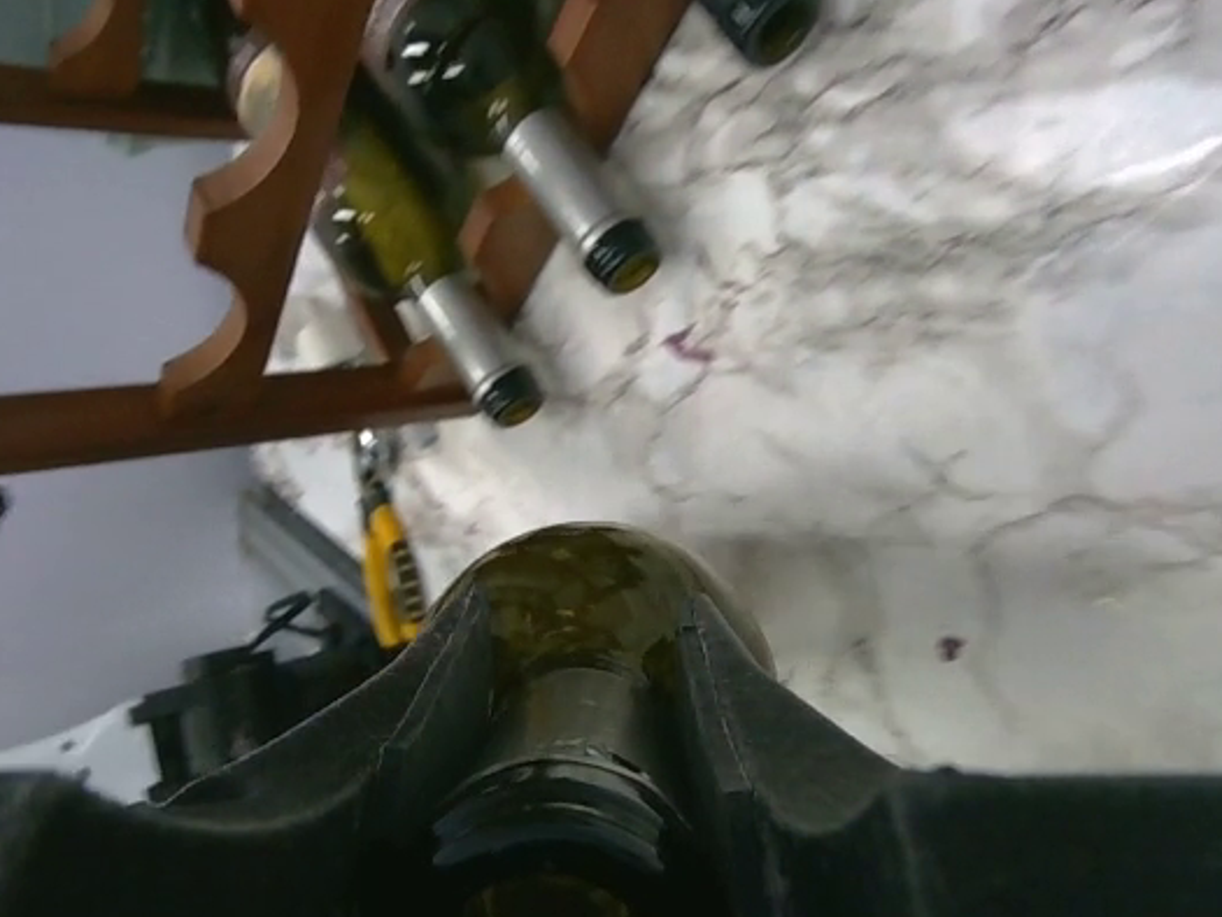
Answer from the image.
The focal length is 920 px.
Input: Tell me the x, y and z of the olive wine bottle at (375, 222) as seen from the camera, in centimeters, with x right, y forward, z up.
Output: (-11.4, 41.2, 12.2)
